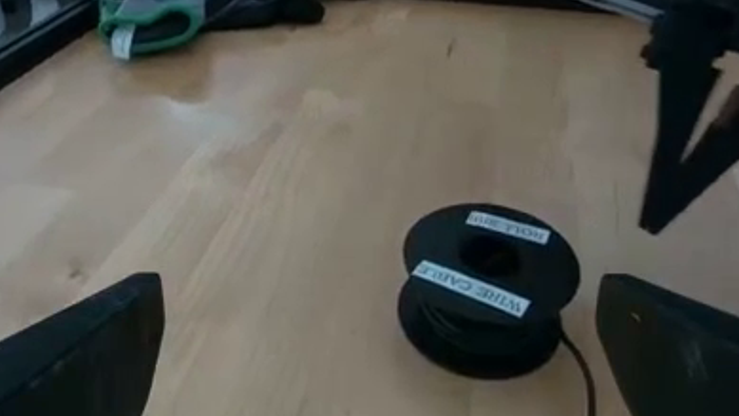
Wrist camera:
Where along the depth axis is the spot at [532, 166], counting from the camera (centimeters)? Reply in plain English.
It's roughly 35.8 centimeters from the lens.

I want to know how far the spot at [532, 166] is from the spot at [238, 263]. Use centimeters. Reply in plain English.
Straight line: 17.8 centimeters.

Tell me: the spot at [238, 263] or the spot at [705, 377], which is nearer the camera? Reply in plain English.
Looks like the spot at [705, 377].

